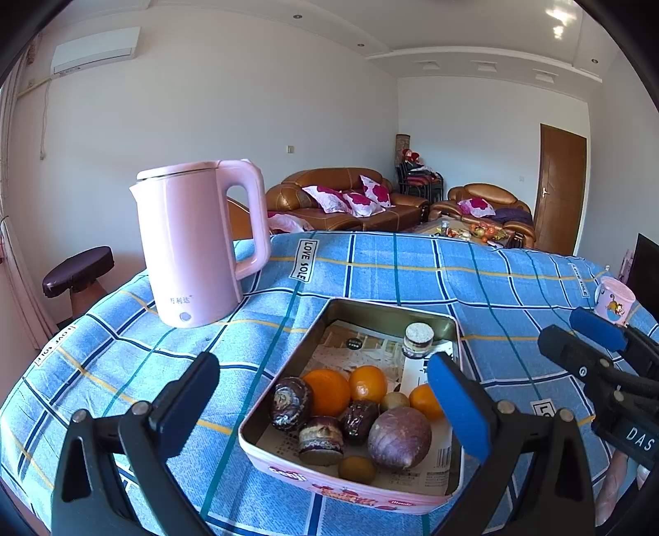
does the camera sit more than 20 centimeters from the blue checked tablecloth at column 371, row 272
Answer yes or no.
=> yes
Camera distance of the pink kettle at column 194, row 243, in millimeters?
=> 283 millimeters, roughly.
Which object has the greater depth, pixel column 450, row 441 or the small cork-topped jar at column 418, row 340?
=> The small cork-topped jar at column 418, row 340, by depth.
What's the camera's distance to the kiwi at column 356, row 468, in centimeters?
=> That's 13.5 centimeters.
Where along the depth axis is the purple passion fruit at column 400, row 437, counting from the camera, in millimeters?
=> 129 millimeters from the camera.
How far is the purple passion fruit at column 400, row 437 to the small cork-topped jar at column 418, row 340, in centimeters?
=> I get 13.0 centimeters.
